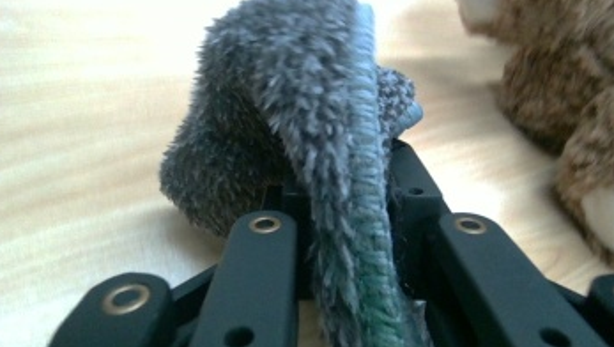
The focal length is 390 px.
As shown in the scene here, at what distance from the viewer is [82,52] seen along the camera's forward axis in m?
0.24

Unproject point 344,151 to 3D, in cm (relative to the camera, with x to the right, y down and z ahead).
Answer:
(0.8, -0.5, 8.0)

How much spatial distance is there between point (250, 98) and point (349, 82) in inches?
1.11

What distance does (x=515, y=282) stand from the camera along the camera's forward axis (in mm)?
59

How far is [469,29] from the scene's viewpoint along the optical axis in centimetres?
26.6

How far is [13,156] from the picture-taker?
0.611ft

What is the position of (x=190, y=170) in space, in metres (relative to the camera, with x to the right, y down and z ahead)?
(-0.039, -0.001, 0.131)

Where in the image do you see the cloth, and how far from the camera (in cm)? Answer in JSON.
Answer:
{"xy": [301, 101], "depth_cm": 8.6}

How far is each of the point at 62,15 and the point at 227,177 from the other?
0.21m

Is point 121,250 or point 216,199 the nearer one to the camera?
point 216,199

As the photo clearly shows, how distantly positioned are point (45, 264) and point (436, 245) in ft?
0.52

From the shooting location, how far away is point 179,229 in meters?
0.18

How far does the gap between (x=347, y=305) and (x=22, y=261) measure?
0.15m

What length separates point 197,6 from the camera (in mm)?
288

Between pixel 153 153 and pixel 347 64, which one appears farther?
pixel 153 153

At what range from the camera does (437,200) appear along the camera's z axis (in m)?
0.08

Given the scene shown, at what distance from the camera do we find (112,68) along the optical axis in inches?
9.20

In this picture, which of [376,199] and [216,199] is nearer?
[376,199]
